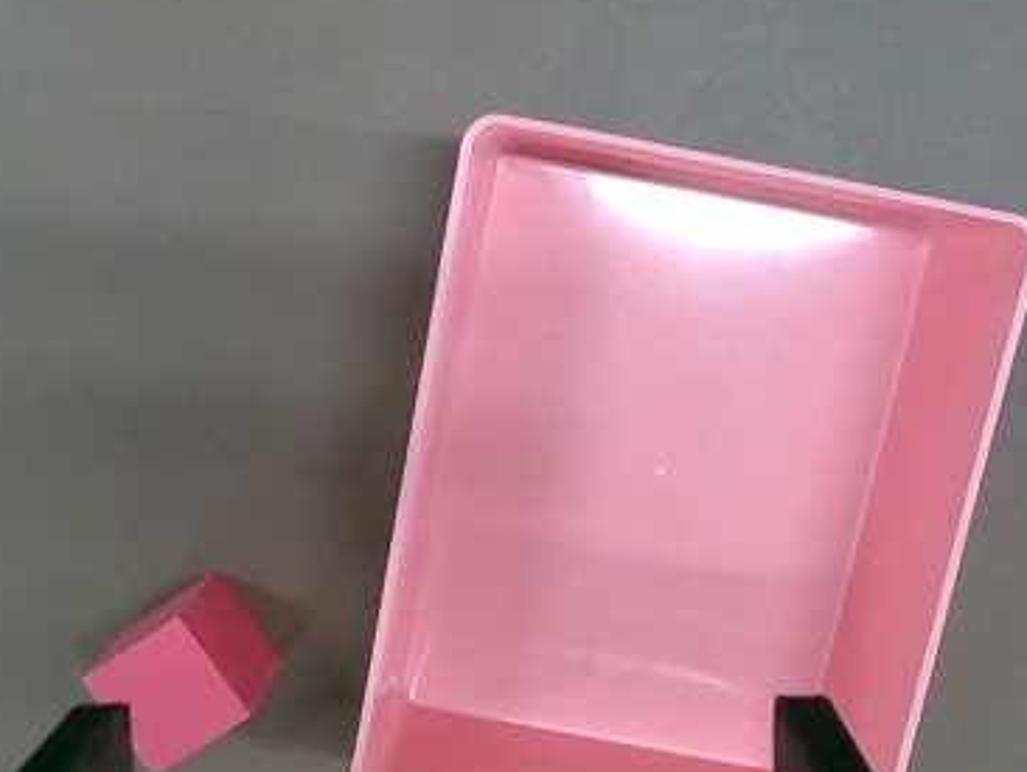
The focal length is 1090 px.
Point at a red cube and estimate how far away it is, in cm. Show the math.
Location: (183, 666)
Edge pixels: (147, 618), (225, 735)
Span in the image = √((225 - 147)² + (735 - 618)²) = 141 px
Actual span ≈ 6.7 cm
Depth = focal length × actual span / span in the image = 1090 × 6.7 / 141 = 51.8 cm
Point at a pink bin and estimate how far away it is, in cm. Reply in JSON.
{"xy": [969, 458], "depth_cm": 45.8}
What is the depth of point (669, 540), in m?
0.559
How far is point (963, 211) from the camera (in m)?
0.438
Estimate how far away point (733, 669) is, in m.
0.569
